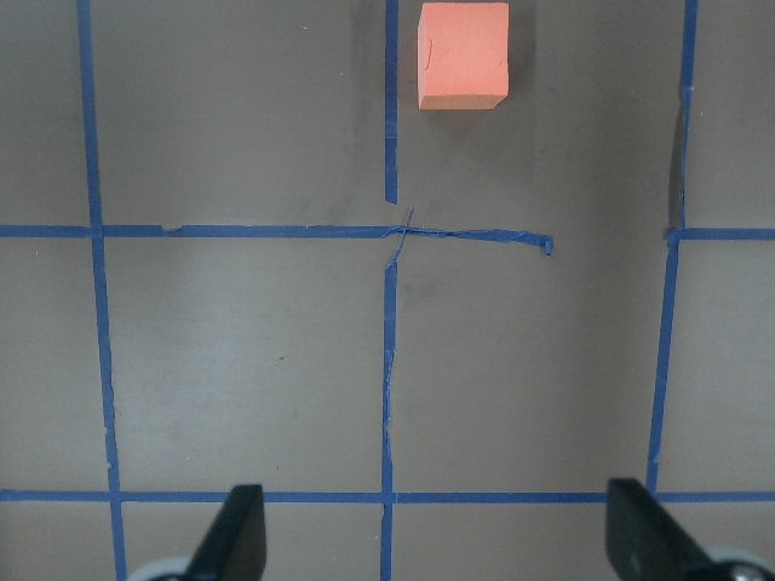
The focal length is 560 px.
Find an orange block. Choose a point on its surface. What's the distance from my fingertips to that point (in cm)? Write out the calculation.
Where the fingertips would meet: pixel (431, 494), depth ≈ 16.0 cm
Orange block: pixel (461, 35), depth ≈ 38.7 cm
Ahead = object depth - fingertip depth = 38.7 - 16.0 = 22.7 cm
Right of the fingertips ≈ 3.8 cm
Down from the fingertips ≈ -23.5 cm
Total distance = √(ahead² + right² + down²) = √(22.7² + 3.8² + (-23.5)²) = 32.9 cm
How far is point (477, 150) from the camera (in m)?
0.457
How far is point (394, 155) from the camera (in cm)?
45.7
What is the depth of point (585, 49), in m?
0.444
